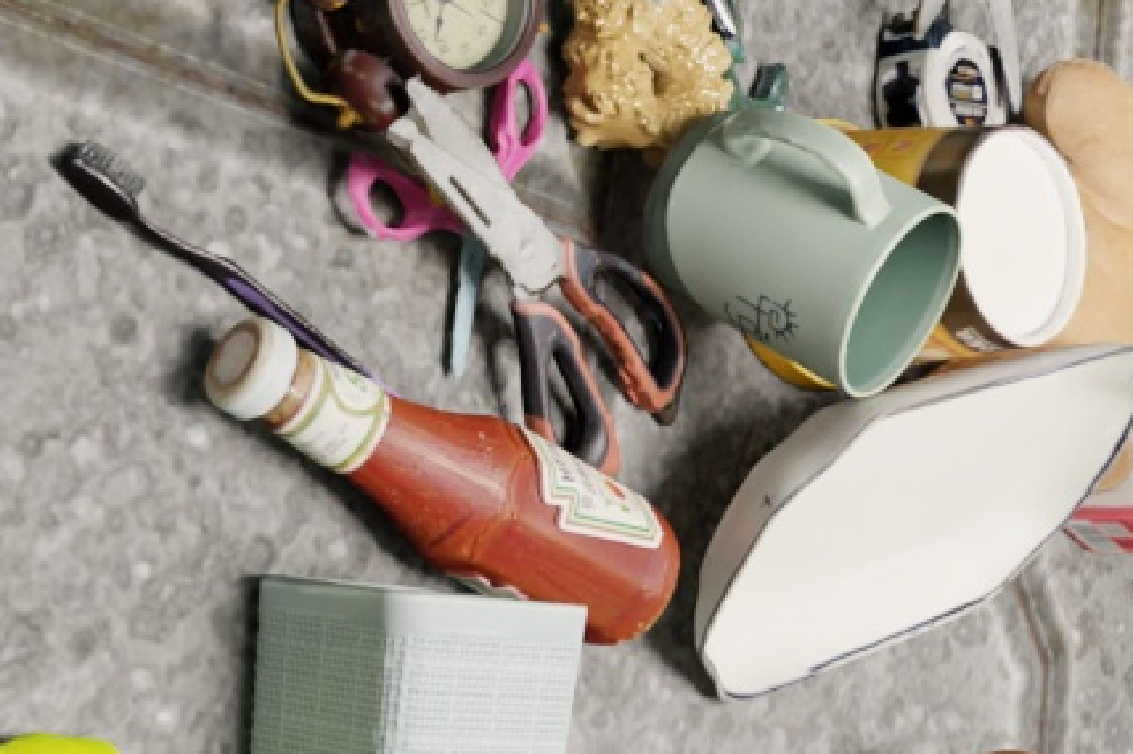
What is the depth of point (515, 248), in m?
0.91
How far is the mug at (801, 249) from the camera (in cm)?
94.9
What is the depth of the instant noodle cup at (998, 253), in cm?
103.5
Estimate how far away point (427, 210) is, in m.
0.93
